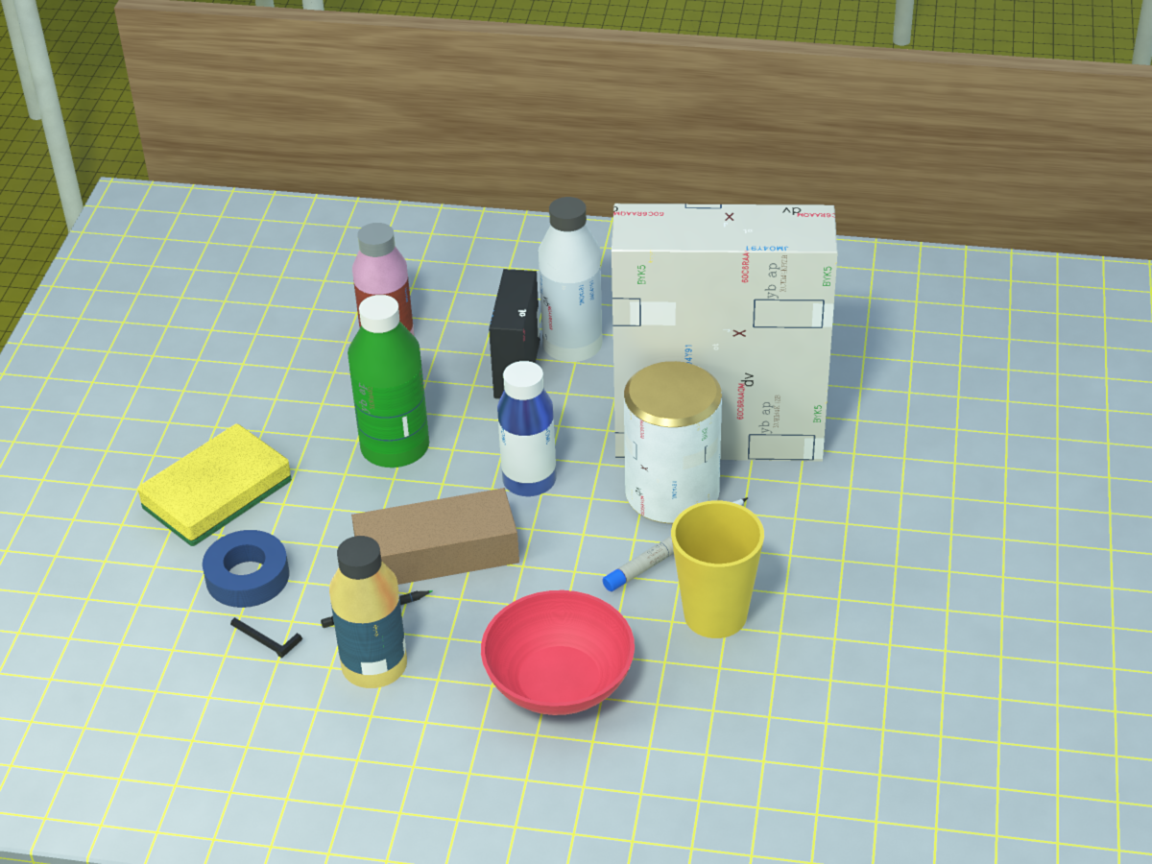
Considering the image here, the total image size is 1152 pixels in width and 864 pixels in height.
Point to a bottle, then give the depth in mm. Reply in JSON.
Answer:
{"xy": [388, 386], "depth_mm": 1620}

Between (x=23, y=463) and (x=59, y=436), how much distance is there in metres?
0.039

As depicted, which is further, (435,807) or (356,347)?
(356,347)

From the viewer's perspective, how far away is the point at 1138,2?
3432mm

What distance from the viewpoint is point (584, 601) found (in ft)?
4.993

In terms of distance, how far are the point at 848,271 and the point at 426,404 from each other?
40.1 centimetres

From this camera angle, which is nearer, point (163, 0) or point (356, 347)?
point (356, 347)

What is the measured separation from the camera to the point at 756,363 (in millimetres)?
1603

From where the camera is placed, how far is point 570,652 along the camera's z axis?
1.523 metres

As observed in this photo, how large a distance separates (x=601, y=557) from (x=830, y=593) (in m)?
0.177

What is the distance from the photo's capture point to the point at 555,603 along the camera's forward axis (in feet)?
5.009

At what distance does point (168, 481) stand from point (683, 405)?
0.412 meters

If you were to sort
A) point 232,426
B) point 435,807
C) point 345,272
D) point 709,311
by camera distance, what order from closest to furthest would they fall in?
point 435,807
point 709,311
point 232,426
point 345,272

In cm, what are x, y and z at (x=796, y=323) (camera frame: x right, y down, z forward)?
(16.6, -8.2, 157.4)

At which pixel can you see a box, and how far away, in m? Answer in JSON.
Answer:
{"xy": [514, 324], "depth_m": 1.687}

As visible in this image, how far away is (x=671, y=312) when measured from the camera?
1.573m

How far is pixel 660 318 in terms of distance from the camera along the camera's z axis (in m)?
1.577

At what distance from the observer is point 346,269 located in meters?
1.871

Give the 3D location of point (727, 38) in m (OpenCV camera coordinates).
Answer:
(0.141, -0.365, 1.939)
